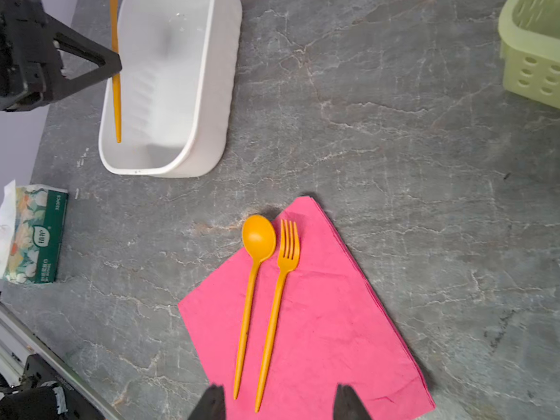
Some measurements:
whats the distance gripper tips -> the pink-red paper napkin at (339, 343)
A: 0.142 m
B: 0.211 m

B

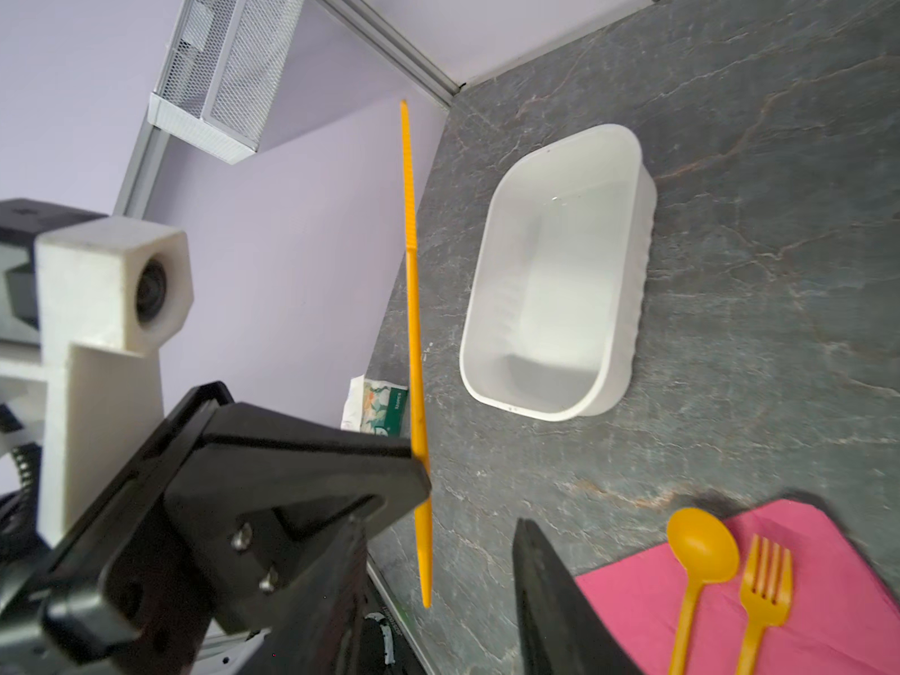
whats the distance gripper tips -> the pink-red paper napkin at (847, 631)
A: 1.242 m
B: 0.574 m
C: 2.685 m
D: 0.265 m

D

